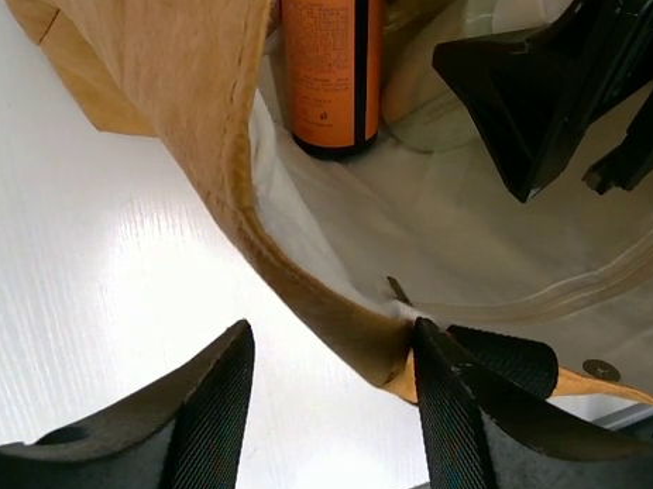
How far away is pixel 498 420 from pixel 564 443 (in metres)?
0.014

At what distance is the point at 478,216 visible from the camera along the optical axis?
28.9 cm

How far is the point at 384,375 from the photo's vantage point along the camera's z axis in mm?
151

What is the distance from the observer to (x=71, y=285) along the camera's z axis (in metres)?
0.339

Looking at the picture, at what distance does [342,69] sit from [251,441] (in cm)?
27.3

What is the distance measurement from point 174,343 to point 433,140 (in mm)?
214

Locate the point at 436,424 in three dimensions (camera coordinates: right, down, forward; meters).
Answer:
(0.022, 0.038, 0.113)

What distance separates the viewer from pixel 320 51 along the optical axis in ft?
0.953

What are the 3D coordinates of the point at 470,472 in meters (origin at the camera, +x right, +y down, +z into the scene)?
(0.022, 0.036, 0.085)

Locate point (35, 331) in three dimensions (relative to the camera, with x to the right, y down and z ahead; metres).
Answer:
(-0.180, 0.054, 0.338)

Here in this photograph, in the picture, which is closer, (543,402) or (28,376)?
(543,402)

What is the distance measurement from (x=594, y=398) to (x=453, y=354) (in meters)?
0.503

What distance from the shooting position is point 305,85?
1.016 ft

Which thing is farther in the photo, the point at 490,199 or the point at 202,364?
the point at 490,199

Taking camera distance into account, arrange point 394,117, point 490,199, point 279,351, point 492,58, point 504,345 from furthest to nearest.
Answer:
1. point 279,351
2. point 394,117
3. point 490,199
4. point 492,58
5. point 504,345

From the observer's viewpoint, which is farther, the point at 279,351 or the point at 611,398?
the point at 611,398

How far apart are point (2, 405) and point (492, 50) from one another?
1.122 ft

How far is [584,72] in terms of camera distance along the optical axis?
16.5 centimetres

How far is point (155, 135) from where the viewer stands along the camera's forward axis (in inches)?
13.14

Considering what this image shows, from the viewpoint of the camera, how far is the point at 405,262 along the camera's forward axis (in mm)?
255

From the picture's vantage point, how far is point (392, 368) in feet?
0.492

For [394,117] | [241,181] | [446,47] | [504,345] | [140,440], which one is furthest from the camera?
[394,117]

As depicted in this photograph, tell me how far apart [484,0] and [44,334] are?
309mm
